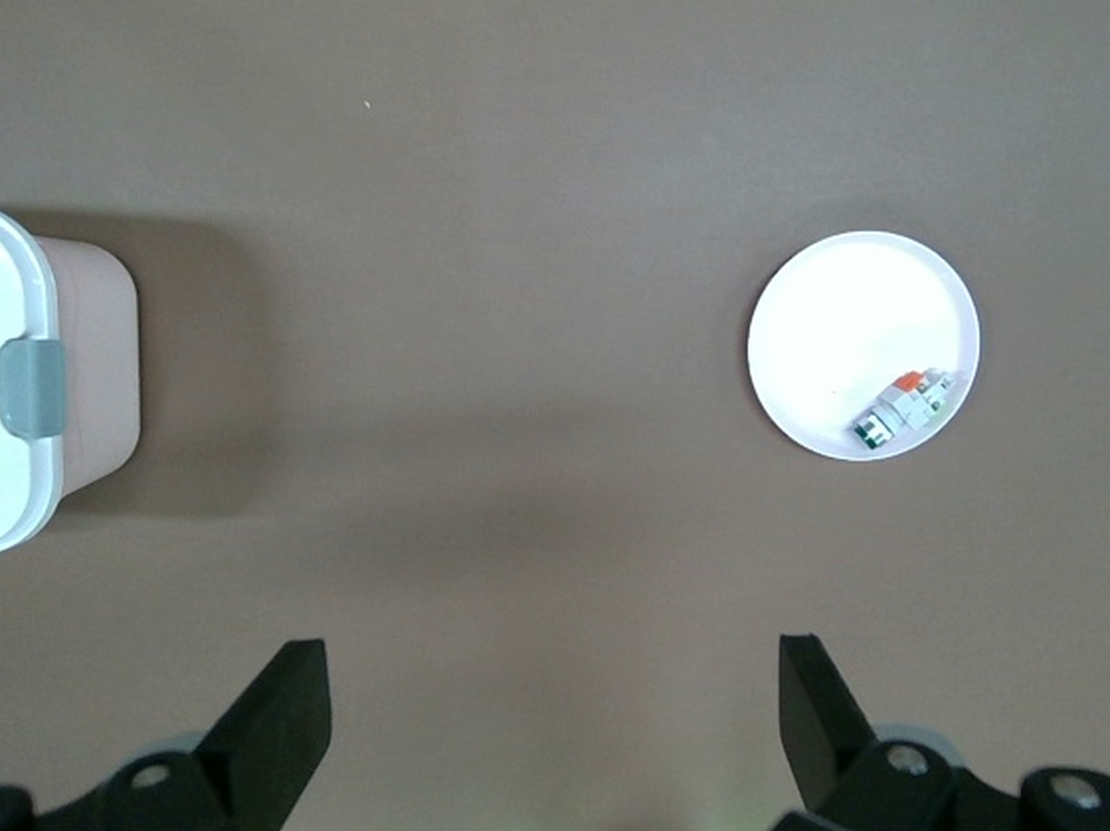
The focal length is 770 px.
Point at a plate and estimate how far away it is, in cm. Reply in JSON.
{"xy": [865, 309], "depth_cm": 62.3}
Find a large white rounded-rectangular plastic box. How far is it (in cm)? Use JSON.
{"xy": [52, 301], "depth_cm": 49.8}
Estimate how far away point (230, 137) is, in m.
0.62
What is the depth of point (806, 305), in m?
0.62
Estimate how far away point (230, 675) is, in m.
0.68
